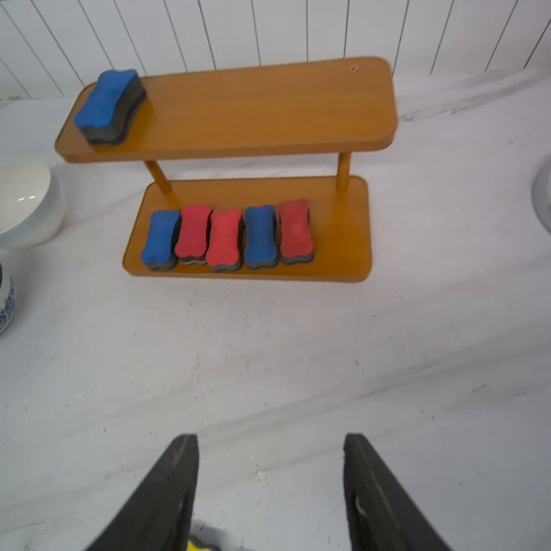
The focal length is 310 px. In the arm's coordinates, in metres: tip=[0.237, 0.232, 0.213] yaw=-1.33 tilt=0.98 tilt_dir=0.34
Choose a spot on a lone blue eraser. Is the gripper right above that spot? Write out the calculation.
Lone blue eraser: at (109, 104)
Spot straight below the gripper: (301, 457)
Gap right in the image ≈ -0.147 m
Gap up in the image ≈ 0.245 m
Image right, in the arm's axes = (cos(yaw), sin(yaw)) = (cos(-1.33), sin(-1.33)) = (0.238, -0.971)
Image up, in the arm's axes = (-sin(yaw), cos(yaw)) = (0.971, 0.238)
Move = gap right × image right + gap up × image up = -0.147 × (0.238, -0.971) + 0.245 × (0.971, 0.238) = (0.203, 0.201) m
Target = tip + move = (0.237, 0.232) + (0.203, 0.201) = (0.440, 0.433) m
Distance to move = √(0.203² + 0.201²) = 0.286 m
Lined up (within 0.02 m)? 0.286 ≥ 0.02, so no
